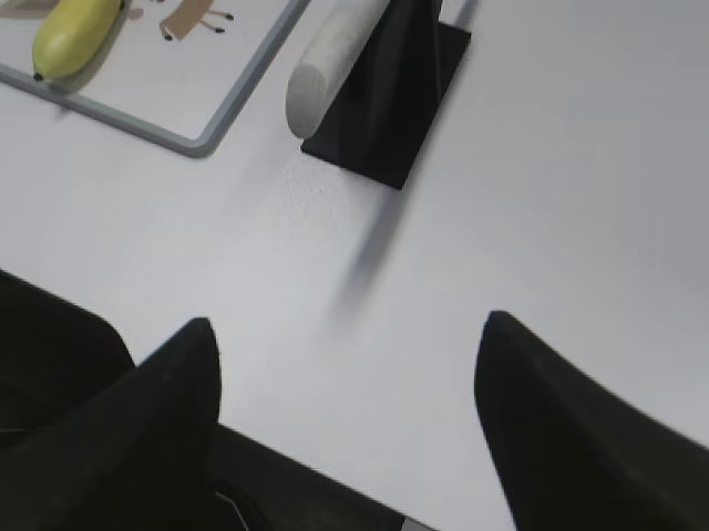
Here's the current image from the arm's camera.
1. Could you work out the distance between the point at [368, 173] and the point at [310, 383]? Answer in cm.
14.7 centimeters
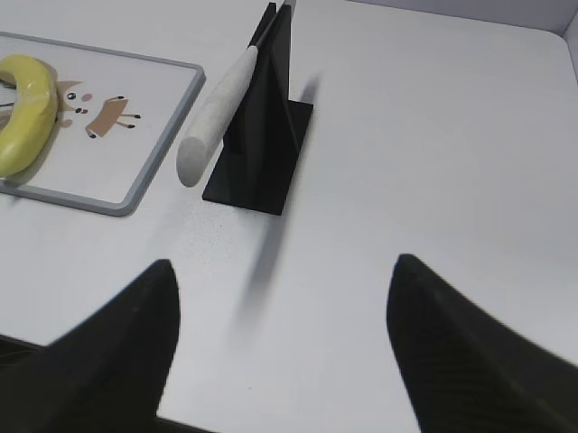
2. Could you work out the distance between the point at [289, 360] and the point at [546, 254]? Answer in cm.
24.5 centimeters
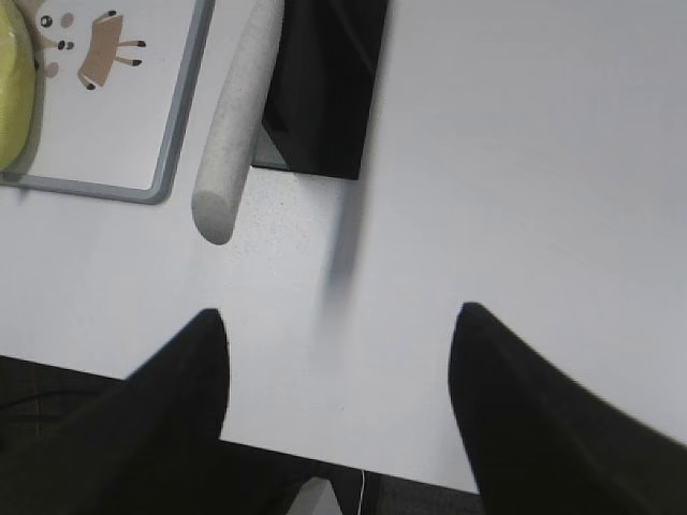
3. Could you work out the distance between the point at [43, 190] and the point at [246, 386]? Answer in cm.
20.7 centimeters
